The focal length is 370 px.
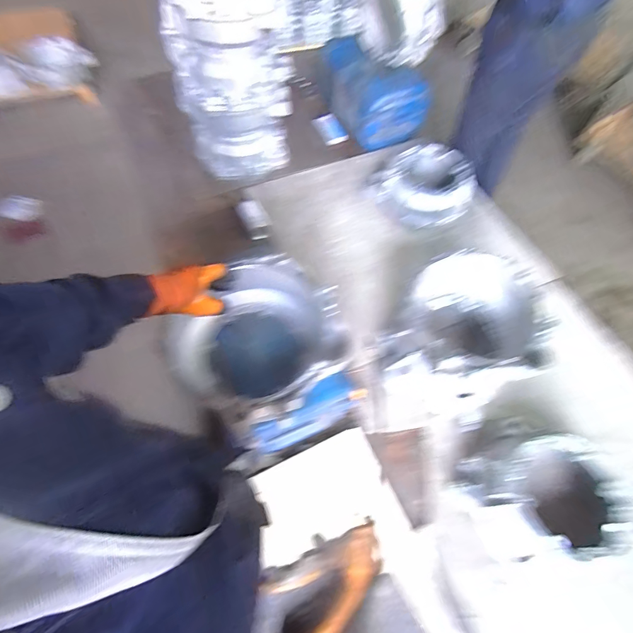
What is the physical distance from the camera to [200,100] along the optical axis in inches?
47.75

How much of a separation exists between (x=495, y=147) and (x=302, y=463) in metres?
1.36

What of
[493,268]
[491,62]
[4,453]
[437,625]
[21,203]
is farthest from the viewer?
[21,203]

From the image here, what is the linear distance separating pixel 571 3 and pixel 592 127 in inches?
50.83

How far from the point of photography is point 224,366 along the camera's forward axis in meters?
0.77

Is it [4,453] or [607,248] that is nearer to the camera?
[4,453]

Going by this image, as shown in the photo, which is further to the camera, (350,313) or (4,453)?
(350,313)

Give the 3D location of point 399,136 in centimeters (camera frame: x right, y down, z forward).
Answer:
(34.4, -74.6, 153.2)

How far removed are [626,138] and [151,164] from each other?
2360 mm

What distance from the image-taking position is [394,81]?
1349 mm

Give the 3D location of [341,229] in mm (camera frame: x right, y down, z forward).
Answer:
(86, -299, 1277)

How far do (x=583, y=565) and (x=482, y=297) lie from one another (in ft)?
1.96

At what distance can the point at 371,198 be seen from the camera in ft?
4.34

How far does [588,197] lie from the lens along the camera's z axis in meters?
2.00

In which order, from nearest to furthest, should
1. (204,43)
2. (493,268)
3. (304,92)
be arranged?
(493,268), (204,43), (304,92)

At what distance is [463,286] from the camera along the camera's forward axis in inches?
38.68

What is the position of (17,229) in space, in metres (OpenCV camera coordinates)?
(-1.486, -0.431, 1.836)

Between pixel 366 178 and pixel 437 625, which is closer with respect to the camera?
pixel 437 625

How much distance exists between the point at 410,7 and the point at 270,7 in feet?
1.61

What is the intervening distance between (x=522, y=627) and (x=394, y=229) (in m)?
1.06

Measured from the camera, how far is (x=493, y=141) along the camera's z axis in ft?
4.67

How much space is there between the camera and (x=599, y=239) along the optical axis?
190.8cm

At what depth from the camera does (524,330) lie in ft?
3.01
